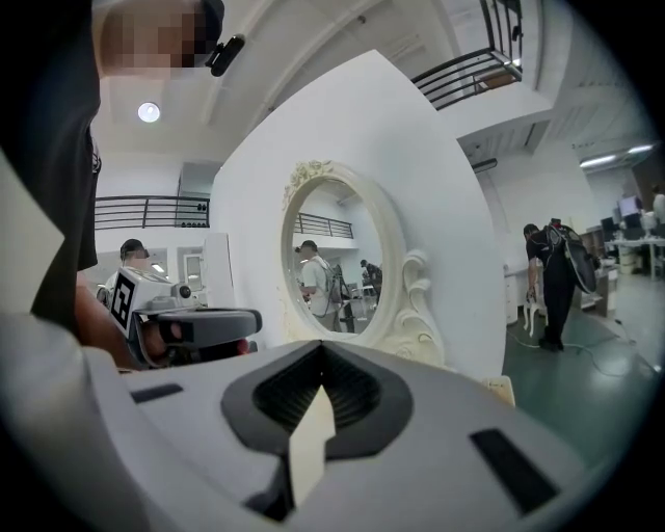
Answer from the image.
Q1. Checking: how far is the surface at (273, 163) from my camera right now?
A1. 79.5 centimeters

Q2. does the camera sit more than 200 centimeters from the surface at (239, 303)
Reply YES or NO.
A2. NO

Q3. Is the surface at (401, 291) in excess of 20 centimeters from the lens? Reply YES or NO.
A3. YES

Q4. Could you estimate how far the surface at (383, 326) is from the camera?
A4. 37.5 centimeters

